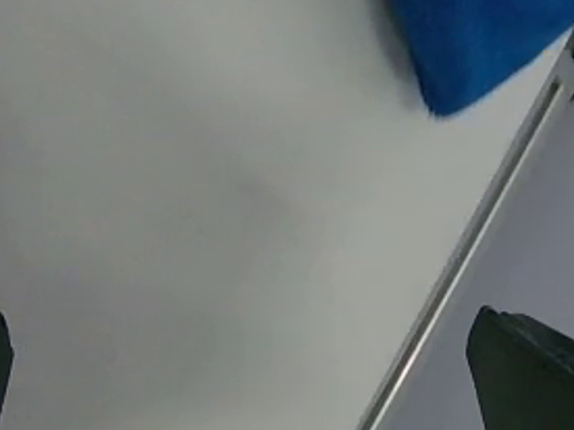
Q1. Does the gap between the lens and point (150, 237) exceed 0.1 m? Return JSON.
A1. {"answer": true}

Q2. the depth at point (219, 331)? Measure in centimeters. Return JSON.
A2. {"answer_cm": 22.1}

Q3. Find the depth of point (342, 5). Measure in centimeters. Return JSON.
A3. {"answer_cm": 20.8}

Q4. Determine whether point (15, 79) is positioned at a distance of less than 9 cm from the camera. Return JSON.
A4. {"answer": false}

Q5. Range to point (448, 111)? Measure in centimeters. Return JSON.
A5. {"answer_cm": 23.9}

